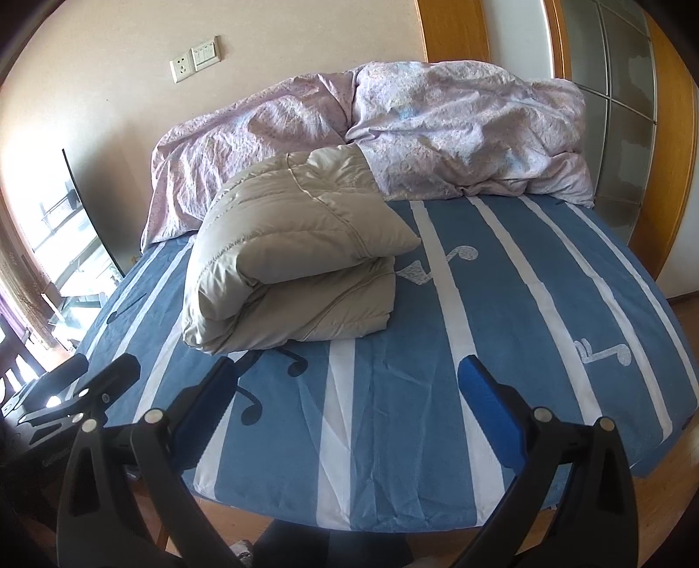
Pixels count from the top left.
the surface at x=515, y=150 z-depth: 16.7 inches.
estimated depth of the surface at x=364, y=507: 6.3 inches.
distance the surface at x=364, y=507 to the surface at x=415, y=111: 23.8 inches.
